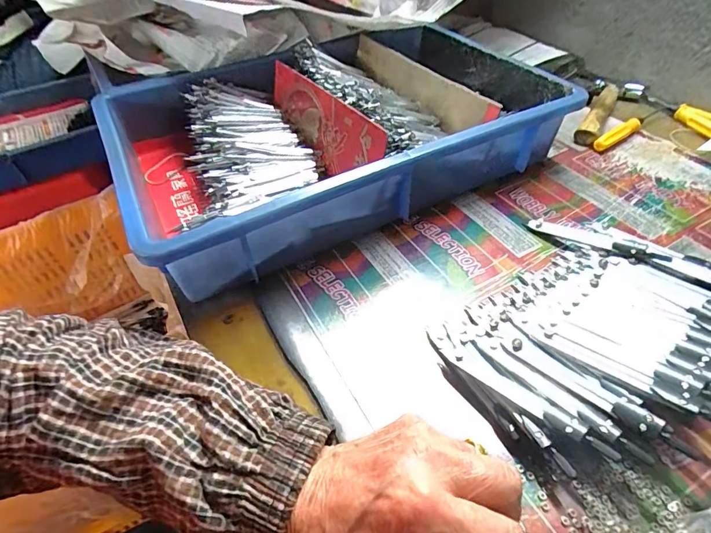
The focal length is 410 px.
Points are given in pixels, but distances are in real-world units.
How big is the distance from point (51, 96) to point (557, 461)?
112.7 cm

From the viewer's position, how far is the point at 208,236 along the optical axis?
28.7 centimetres

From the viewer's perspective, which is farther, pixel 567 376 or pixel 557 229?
pixel 557 229

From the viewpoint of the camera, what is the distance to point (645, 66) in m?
0.527

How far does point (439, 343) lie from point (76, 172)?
765 mm

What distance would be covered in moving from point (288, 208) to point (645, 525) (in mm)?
289

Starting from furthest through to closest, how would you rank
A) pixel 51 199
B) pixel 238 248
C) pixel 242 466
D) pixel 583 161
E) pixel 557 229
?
pixel 51 199 > pixel 583 161 > pixel 557 229 > pixel 238 248 > pixel 242 466

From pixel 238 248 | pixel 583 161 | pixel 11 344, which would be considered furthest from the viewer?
pixel 583 161

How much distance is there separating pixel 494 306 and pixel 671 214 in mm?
220

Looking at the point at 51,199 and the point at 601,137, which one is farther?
the point at 51,199

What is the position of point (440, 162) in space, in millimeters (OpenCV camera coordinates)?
(75, -91, 365)

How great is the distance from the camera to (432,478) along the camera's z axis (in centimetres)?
17.4

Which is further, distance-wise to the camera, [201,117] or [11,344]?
[201,117]

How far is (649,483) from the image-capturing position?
238mm

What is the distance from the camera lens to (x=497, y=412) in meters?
0.264

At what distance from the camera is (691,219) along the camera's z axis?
0.389 m

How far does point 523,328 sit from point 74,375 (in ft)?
0.920

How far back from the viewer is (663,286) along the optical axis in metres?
0.307

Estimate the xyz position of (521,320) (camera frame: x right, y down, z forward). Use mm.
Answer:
(121, 39, 302)

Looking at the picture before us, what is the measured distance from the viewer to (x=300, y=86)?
1.472ft

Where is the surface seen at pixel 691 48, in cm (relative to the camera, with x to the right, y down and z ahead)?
(38.9, -25.3, 48.1)

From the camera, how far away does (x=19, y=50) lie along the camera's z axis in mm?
1031

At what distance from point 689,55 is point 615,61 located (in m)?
0.087
